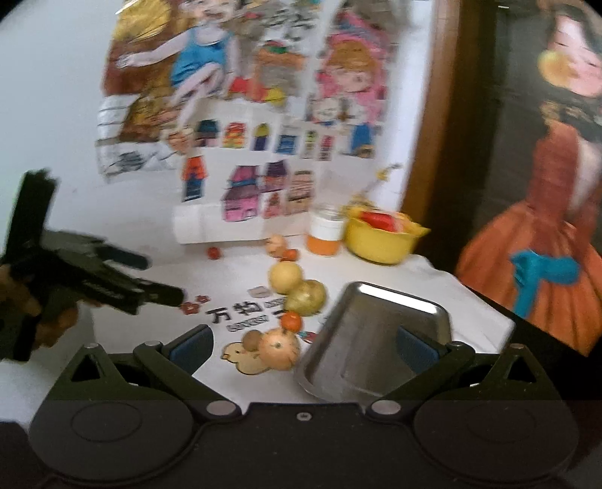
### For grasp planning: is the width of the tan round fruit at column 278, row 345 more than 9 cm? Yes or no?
no

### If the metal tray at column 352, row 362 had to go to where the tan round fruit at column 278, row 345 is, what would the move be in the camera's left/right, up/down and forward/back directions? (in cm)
left by 9.4 cm, then up by 4.0 cm, then back by 4.6 cm

